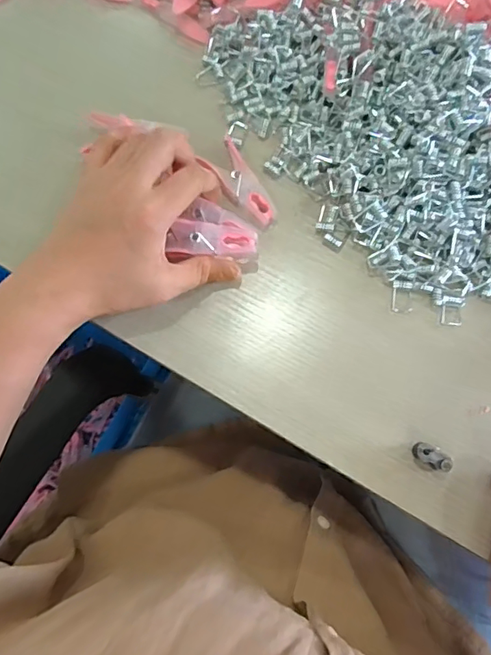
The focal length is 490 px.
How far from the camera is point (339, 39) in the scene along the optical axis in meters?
0.369

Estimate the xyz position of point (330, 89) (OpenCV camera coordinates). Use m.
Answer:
(0.067, -0.186, 0.375)

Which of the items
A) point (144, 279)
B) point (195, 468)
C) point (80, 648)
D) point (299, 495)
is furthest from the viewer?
point (195, 468)

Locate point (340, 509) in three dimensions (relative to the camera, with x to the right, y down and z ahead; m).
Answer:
(0.077, 0.143, 0.383)

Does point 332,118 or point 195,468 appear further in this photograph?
point 195,468

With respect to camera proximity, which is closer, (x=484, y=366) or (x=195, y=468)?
(x=484, y=366)

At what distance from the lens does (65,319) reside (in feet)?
1.027

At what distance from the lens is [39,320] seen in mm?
304

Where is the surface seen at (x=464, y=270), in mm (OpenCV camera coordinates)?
(156, -41, 334)

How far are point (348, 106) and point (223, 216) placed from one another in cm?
13.2

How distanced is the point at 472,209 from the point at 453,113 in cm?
6.8

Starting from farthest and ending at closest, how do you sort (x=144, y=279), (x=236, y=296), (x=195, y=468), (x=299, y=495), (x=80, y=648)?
(x=195, y=468)
(x=299, y=495)
(x=236, y=296)
(x=144, y=279)
(x=80, y=648)

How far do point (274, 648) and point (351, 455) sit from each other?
0.407 ft

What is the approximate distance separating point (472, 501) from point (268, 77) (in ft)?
1.161

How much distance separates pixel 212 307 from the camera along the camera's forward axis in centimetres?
35.0

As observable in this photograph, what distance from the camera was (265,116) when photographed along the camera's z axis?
39.3cm

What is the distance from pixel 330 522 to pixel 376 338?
14.7 cm

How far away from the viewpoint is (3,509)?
0.411 m

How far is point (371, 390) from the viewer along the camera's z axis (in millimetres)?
322

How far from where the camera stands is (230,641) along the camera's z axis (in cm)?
21.7

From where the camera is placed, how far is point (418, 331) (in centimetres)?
33.1

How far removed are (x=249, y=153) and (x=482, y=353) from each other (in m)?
0.231

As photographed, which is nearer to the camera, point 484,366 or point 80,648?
point 80,648
